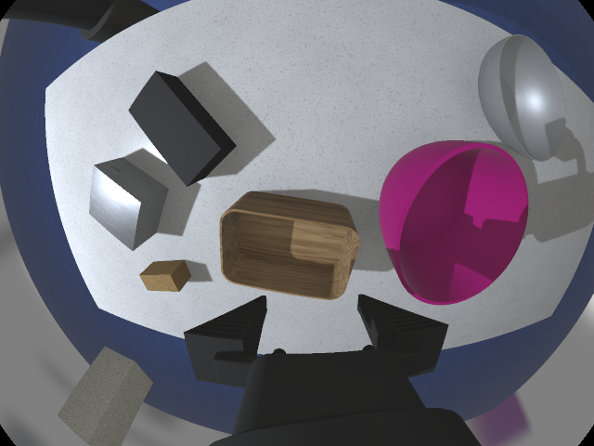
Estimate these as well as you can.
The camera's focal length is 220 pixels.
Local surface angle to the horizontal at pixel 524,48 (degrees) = 81
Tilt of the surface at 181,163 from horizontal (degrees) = 0
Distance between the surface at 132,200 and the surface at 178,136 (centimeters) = 8.5
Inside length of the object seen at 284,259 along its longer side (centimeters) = 11.4
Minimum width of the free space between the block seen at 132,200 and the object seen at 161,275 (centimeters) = 4.3
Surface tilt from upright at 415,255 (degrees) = 15
